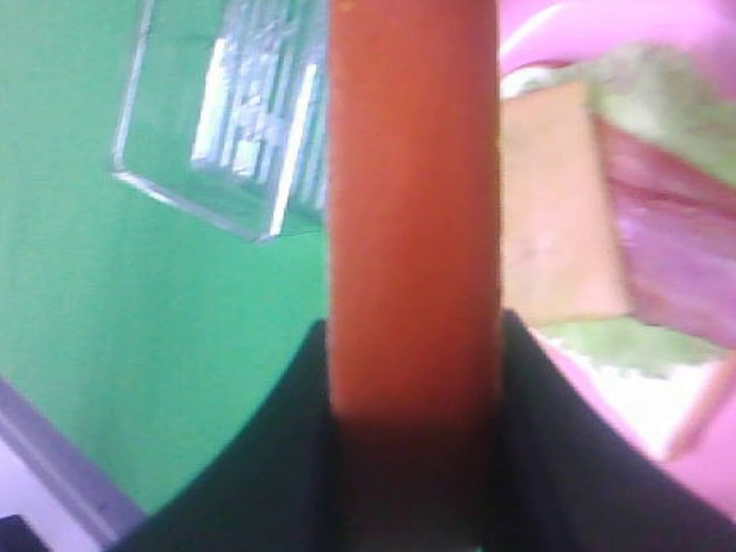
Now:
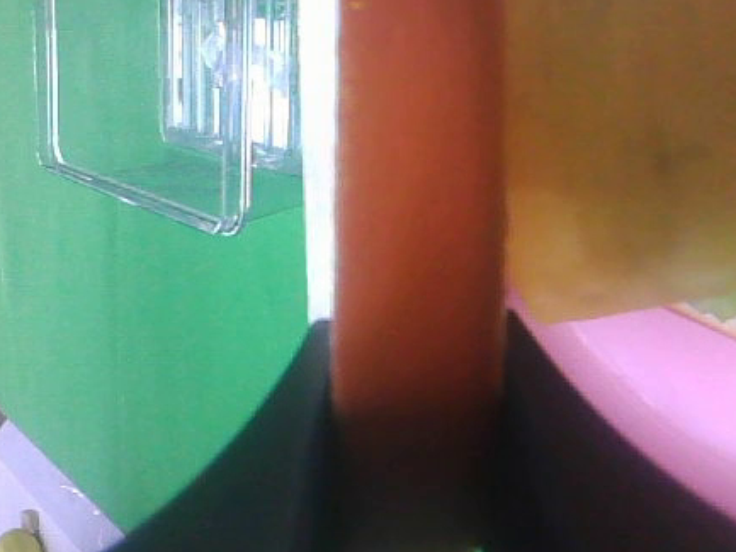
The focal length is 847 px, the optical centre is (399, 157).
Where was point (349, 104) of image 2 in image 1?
moved
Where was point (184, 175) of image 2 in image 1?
[210, 197]
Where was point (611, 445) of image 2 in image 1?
on the gripper
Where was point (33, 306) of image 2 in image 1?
[30, 268]
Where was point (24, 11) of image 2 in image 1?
[77, 39]
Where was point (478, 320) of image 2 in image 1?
moved
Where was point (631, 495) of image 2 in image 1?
on the gripper
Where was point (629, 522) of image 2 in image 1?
on the gripper
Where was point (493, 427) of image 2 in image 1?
on the gripper
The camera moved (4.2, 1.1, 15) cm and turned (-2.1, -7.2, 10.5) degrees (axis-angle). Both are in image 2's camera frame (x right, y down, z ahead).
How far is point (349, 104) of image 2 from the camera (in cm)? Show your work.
Same point in image 1: it moved, so can't triangulate
Depth by eye ≈ 8.3 cm
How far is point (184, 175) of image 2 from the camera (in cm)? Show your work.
Same point in image 1: (210, 197)
Lens distortion: small
Corrected for the turn = (210, 197) rotated by (2.1, 7.2, -10.5) degrees = (326, 189)
Shift in x = 326 - 184 = 142 px
Pixels from centre = 326 - 399 = -73 px
Depth = (focal length * move right - pixels from centre * move ahead) / shift = (847 * 4.2 - (-73) * 15) / 142 = (3557.4 - (-1095)) / 142 = 4652.4 / 142 = 32.8 cm
